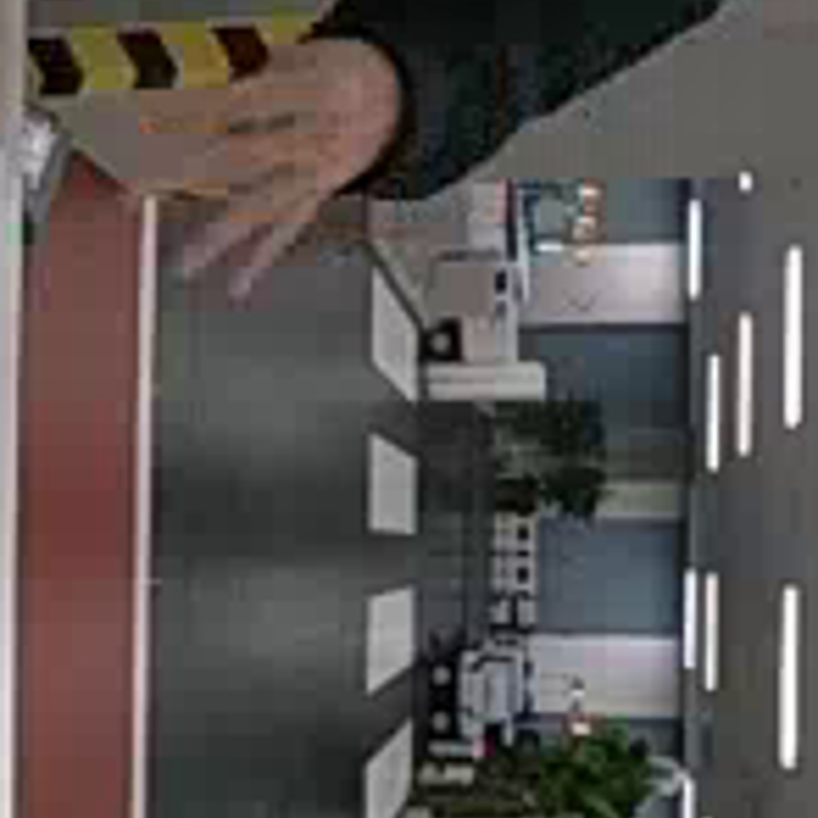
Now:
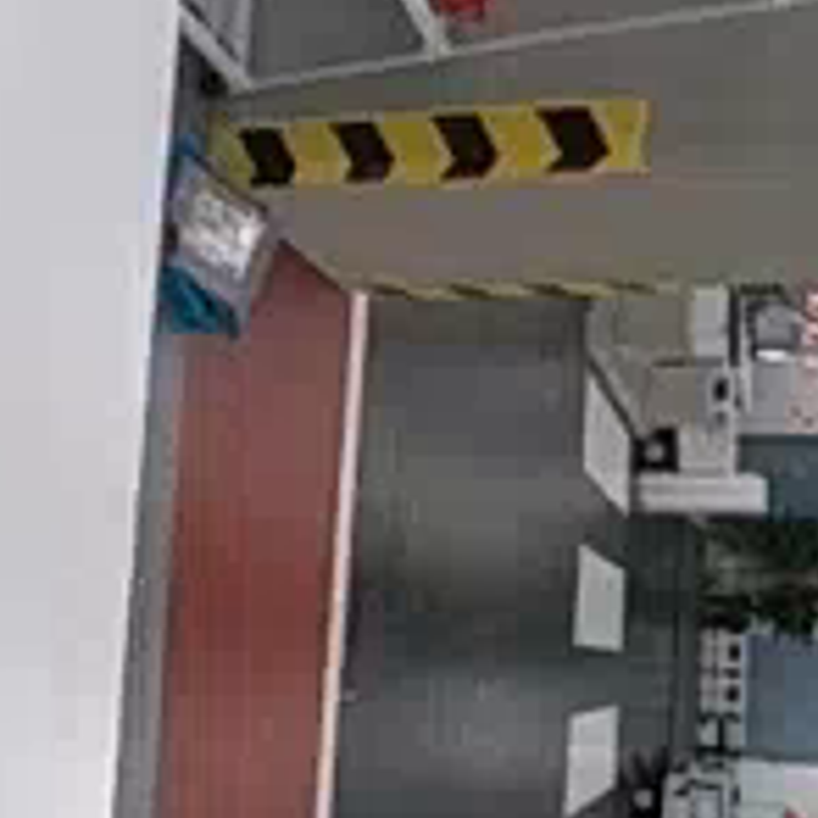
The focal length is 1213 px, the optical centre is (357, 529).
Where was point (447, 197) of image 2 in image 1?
[229, 101]
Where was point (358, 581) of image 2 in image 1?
[160, 480]
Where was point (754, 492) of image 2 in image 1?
[535, 380]
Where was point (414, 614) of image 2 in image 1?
[213, 509]
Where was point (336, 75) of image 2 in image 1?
out of view
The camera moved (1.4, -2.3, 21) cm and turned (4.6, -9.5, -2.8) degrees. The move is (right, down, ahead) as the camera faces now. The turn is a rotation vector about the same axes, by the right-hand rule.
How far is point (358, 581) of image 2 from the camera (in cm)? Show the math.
Match in image 1: (160, 480)
Lens distortion: small
Corrected for the turn = (160, 480) rotated by (-4.6, 9.5, 2.8) degrees = (363, 573)
Shift in y = 573 - 581 = -8 px, too small to triangulate
Depth ≈ 323.9 cm
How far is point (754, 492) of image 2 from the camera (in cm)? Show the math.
Match in image 1: (535, 380)
Lens distortion: small
Corrected for the turn = (535, 380) rotated by (-4.6, 9.5, 2.8) degrees = (751, 489)
Shift in x = 751 - 754 = -3 px, too small to triangulate
Depth ≈ 878.7 cm
